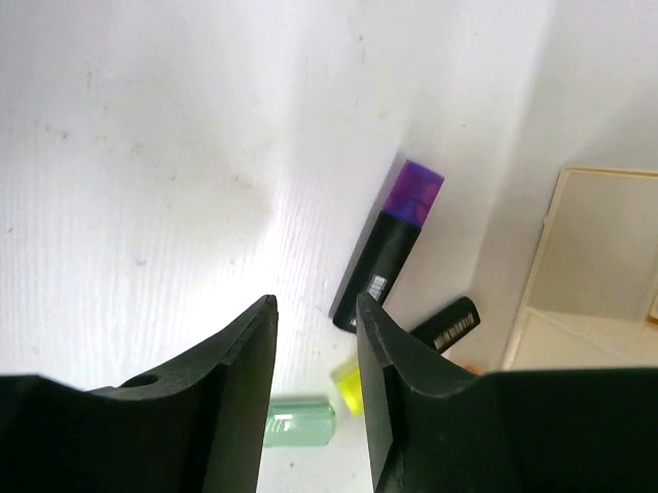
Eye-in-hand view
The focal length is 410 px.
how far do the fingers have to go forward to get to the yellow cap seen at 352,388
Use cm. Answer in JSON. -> {"answer_cm": 1.4}
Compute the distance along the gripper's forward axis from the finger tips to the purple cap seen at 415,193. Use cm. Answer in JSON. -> {"answer_cm": 8.8}
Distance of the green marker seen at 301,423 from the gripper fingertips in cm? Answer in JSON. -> {"answer_cm": 13.0}
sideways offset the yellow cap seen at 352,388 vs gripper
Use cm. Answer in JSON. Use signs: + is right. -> {"right_cm": 1.9}
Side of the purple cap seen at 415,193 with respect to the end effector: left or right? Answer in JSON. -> {"answer": "right"}
